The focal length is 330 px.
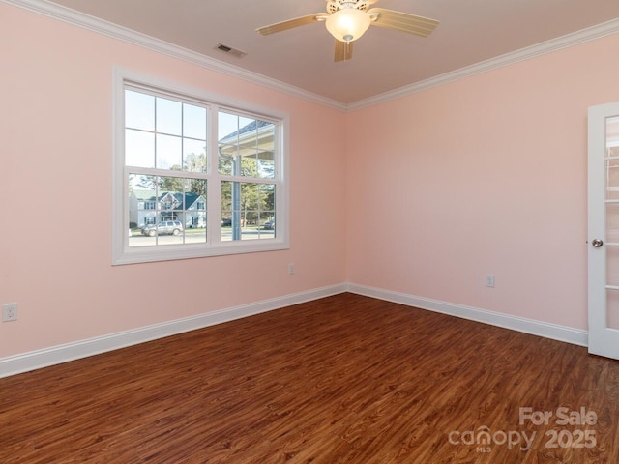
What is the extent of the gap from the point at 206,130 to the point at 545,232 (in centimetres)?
357

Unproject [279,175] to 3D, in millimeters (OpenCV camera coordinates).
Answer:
(-389, -722, 4227)

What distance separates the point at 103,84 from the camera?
2.83 meters

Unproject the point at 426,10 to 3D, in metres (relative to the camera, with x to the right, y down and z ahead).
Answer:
(0.91, -1.73, 2.58)

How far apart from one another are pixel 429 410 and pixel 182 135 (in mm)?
3236

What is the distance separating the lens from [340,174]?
4941 mm

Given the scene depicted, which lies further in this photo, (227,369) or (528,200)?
(528,200)

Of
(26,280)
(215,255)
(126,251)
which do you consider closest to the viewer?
(26,280)

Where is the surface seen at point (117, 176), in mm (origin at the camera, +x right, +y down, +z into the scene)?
(-1689, -489, 2912)

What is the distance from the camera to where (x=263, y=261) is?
4023 millimetres

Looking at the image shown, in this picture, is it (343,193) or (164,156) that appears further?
(343,193)

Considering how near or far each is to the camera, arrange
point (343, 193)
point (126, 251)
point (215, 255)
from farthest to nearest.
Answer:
point (343, 193) → point (215, 255) → point (126, 251)

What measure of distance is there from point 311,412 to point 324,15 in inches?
95.9

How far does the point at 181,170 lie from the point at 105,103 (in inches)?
33.3

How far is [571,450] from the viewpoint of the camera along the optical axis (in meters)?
1.67

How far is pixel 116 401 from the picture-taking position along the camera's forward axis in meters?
2.10

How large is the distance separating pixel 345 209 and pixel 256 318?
217 centimetres

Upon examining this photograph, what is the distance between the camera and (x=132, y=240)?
3096 mm

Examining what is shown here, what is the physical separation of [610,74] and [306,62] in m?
2.72

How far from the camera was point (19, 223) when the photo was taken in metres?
2.48

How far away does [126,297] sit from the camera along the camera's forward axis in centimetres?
298

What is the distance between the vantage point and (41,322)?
8.45 feet

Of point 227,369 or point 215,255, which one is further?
point 215,255
